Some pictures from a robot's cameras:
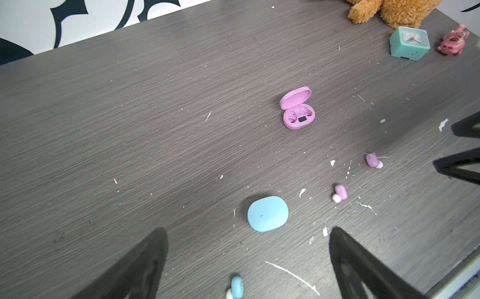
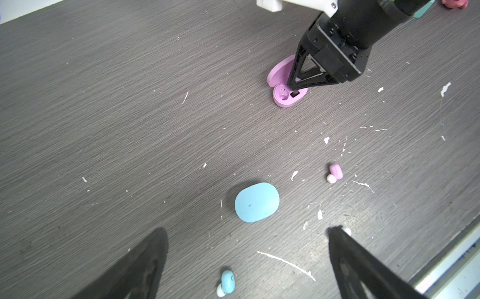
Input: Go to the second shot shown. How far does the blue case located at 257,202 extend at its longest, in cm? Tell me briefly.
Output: 5.8 centimeters or so.
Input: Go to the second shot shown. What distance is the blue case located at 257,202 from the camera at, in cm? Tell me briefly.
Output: It's 21.0 centimeters away.
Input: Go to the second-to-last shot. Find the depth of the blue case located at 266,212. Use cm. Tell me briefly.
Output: Somewhere near 23.4 centimeters.
